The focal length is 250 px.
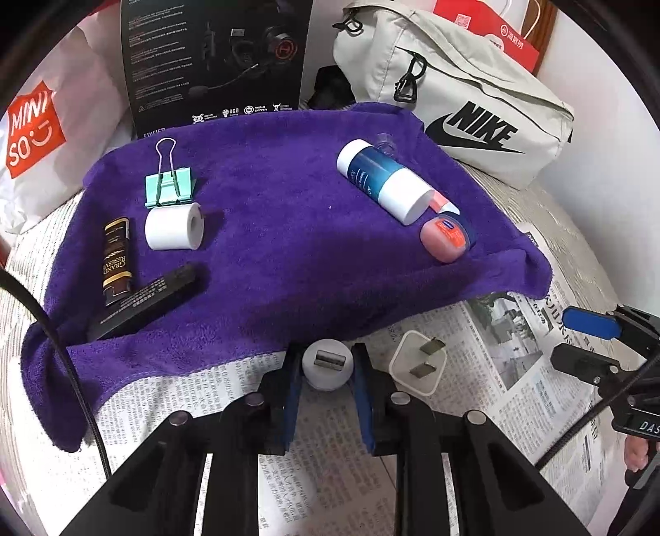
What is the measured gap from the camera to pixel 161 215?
0.124m

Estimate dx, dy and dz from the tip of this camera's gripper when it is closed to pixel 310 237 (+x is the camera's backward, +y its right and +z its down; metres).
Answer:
(-0.033, -0.010, -0.067)

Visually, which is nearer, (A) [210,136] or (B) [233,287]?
(B) [233,287]

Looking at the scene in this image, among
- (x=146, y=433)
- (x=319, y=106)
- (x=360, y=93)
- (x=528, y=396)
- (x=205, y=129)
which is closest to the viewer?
(x=146, y=433)

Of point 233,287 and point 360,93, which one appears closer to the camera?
point 233,287

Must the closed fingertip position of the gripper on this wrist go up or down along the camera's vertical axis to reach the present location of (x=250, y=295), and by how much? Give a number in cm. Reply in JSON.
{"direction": "up", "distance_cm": 3.0}

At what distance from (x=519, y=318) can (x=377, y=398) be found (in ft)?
0.525

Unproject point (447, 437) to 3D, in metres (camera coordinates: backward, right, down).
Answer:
(-0.064, 0.039, 0.048)

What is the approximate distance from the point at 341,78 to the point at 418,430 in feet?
1.379

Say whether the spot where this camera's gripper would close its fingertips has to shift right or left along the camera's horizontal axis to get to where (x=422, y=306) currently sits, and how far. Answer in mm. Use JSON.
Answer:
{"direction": "right", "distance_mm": 55}

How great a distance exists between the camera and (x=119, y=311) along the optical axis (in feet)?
0.340

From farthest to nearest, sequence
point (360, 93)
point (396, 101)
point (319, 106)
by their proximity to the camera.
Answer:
point (319, 106), point (360, 93), point (396, 101)

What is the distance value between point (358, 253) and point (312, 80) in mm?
341

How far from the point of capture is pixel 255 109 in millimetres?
246

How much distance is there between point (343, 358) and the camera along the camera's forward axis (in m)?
0.107

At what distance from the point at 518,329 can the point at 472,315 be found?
50 millimetres

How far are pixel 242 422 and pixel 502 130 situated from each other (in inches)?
14.41

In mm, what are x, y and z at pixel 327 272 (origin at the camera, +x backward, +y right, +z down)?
(-151, 1, -8)

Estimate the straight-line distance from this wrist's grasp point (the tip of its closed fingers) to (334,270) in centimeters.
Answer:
5.0

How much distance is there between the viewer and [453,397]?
0.408ft

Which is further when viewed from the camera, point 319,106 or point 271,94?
point 319,106

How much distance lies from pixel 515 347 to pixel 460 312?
57 millimetres

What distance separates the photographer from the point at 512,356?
5.59 inches

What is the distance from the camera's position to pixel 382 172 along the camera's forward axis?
6.50 inches

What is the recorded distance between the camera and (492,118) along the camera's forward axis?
0.203 metres

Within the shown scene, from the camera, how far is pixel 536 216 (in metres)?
0.258

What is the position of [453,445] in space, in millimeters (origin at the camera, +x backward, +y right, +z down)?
(-64, 42, 52)
